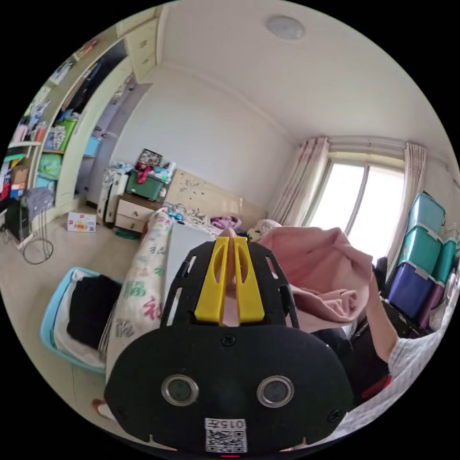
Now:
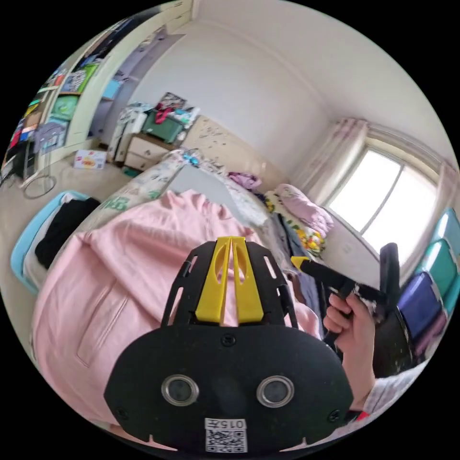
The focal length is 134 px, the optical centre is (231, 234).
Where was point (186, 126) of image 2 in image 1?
[166, 182]
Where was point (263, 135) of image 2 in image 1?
[235, 177]
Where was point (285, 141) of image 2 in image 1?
[256, 177]
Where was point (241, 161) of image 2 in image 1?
[220, 205]
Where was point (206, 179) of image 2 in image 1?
[196, 235]
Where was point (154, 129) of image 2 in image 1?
[137, 189]
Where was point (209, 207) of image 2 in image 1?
hidden
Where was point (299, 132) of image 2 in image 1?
[267, 166]
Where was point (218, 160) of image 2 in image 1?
[200, 211]
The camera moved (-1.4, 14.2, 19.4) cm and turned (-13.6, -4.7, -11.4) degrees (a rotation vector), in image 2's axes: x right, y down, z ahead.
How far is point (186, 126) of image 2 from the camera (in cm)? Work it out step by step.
Same point in image 1: (166, 182)
Lens distortion: too large to triangulate
Depth by eye ≈ 152.9 cm
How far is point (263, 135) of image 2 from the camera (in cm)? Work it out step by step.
Same point in image 1: (235, 177)
Lens distortion: too large to triangulate
Depth by eye ≈ 198.4 cm
